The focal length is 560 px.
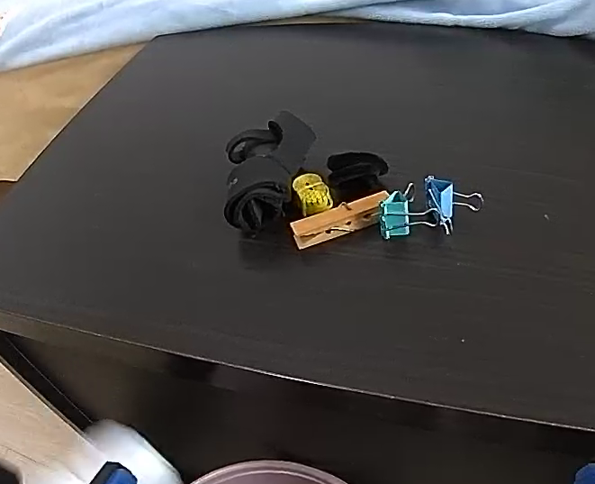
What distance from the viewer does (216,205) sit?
36.5 centimetres

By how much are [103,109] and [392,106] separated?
0.281 metres

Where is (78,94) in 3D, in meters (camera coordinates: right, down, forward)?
(-0.316, -0.219, 0.740)

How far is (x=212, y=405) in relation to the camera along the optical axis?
0.382m

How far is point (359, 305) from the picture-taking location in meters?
0.283

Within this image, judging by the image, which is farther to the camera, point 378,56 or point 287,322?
point 378,56

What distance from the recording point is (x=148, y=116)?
475mm

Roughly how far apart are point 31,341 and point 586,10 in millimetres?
566

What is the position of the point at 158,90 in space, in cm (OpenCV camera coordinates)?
(-13.4, -14.8, 51.1)

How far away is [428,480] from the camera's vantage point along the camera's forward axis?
355 mm

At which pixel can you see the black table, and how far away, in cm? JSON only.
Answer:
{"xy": [534, 291], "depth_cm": 26.5}

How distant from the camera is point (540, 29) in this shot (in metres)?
0.459

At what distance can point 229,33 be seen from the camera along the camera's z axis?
57.7 cm

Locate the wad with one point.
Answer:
[133,453]

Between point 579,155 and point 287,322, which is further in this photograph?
point 579,155

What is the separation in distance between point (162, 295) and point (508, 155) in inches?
9.31

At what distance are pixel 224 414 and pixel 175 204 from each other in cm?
15.5

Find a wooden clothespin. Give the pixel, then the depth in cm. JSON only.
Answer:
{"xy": [336, 223], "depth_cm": 31.5}

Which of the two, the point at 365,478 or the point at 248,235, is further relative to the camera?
the point at 365,478

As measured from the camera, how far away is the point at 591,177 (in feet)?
1.041
